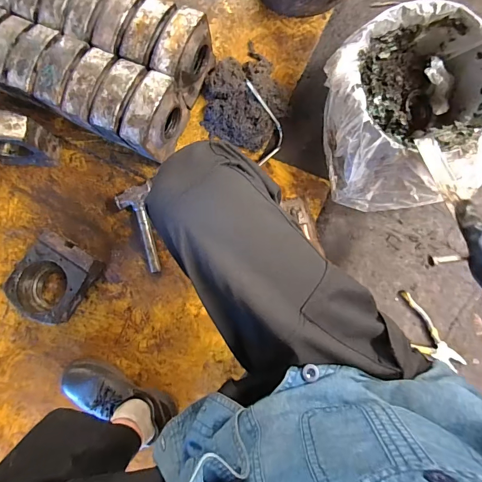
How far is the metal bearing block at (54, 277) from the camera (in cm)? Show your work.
Edges: (77, 245), (24, 316)
True span: about 21.8 cm
Apparent span = sqrt((77 - 24)^2 + (316 - 245)^2) = 89 px
Focal length: about 340 px
Depth = focal length * true span / apparent span = 340 * 21.8 / 89 = 83.3 cm
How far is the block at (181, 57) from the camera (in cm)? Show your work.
Edges: (181, 7), (190, 108)
True span: about 24.6 cm
Apparent span = sqrt((190 - 181)^2 + (108 - 7)^2) = 101 px
Depth = focal length * true span / apparent span = 340 * 24.6 / 101 = 82.8 cm
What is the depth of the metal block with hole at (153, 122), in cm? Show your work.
Edges: (173, 80), (138, 153)
True span: about 19.0 cm
Apparent span = sqrt((173 - 138)^2 + (153 - 80)^2) = 81 px
Depth = focal length * true span / apparent span = 340 * 19.0 / 81 = 79.8 cm
